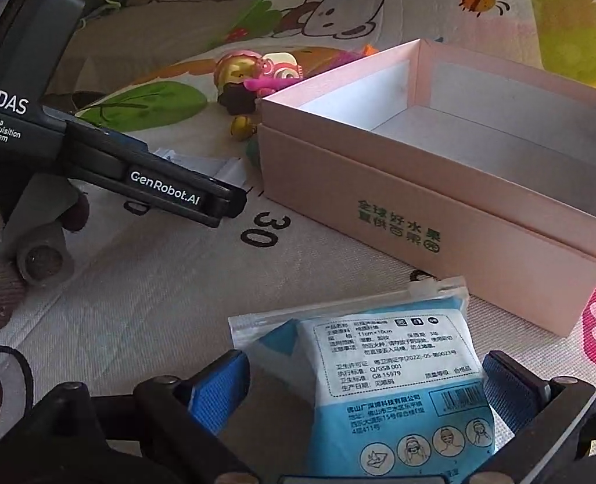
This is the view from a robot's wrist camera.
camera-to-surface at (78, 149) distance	0.158 m
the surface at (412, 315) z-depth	0.129 m
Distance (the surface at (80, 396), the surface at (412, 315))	0.096 m
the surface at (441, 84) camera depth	0.355 m
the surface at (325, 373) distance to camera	0.117 m
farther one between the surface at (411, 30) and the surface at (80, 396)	the surface at (411, 30)
